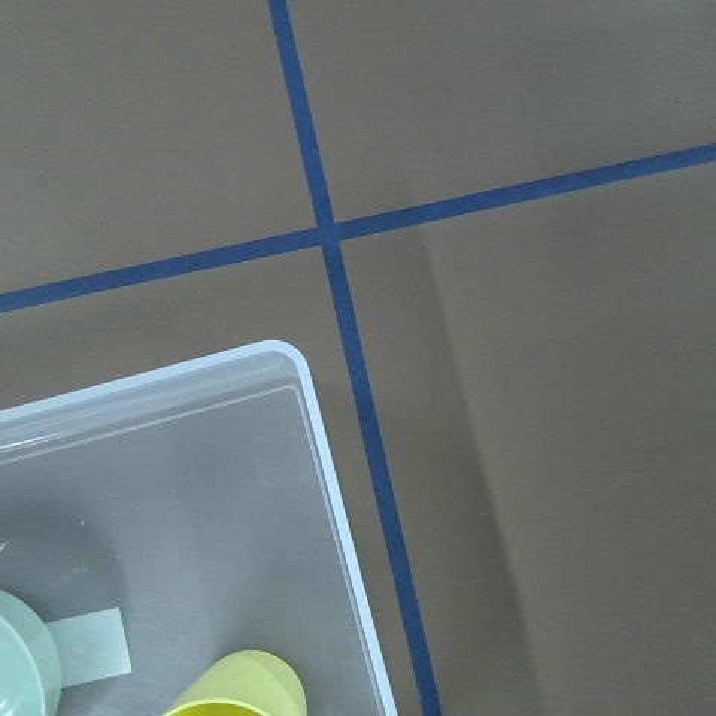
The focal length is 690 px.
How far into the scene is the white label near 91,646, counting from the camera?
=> Approximately 14 in.
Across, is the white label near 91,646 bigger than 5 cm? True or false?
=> False.
